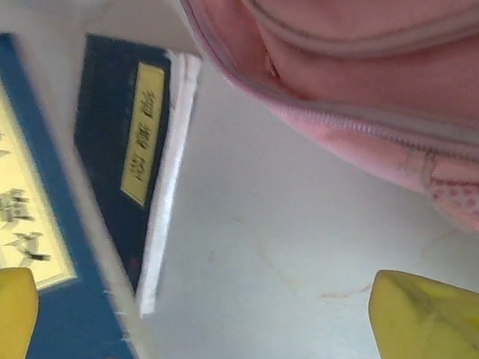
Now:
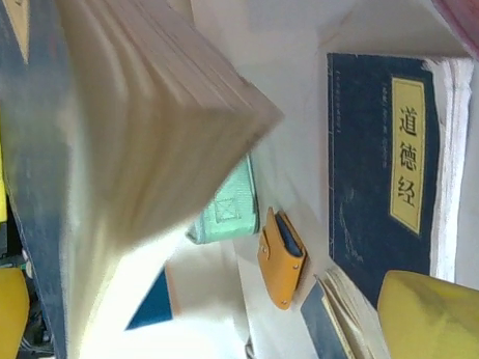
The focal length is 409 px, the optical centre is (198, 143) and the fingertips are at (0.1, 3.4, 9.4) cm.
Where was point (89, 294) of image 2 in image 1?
out of view
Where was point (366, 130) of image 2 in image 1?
[111, 110]
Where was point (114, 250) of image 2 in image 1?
out of view
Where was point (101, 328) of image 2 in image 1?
out of view
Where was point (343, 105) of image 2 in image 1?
[95, 85]
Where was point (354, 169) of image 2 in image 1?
[95, 147]
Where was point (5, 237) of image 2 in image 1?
out of view
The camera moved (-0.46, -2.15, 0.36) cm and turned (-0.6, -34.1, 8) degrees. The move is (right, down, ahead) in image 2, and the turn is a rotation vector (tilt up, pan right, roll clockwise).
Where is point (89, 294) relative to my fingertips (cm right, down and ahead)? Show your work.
In image 1: out of view, so can't triangulate
Estimated depth ≈ 10.1 cm
Right of the camera = (x − centre x) × depth / focal length = (89 − 198) × 10.1 / 409 = -2.7 cm
Down from the camera = (y − centre y) × depth / focal length = (294 − 143) × 10.1 / 409 = 3.7 cm
Offset = (right, down, depth) − fingertips = (-2.7, 3.7, 10.1) − (0.1, 3.4, 9.4) = (-2.8, 0.3, 0.7) cm
Between the fingers? maybe
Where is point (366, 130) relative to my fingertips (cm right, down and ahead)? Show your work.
In image 1: (111, 110)
Lens distortion: small
With the camera's turn undone = (111, 110) rotated by (0.6, 34.1, -8) degrees = (359, 99)
Disparity in y = 99 − 130 = -31 px
Pixels from centre = 99 − 143 = -44 px
Depth = (focal length × move down − pixels from centre × move ahead) / disparity = (409 × (-2.15) − (-44) × 0.36) / (-31) = (-879.35 − (-15.84)) / (-31) = -863.51 / (-31) = 27.9 cm
Right of the camera = (x − centre x) × depth / focal length = (366 − 198) × 27.9 / 409 = 11.5 cm
Down from the camera = (y − centre y) × depth / focal length = (130 − 143) × 27.9 / 409 = -0.9 cm
Offset = (right, down, depth) − fingertips = (11.5, -0.9, 27.9) − (0.1, 3.4, 9.4) = (11.4, -4.3, 18.5) cm
Between the fingers? no
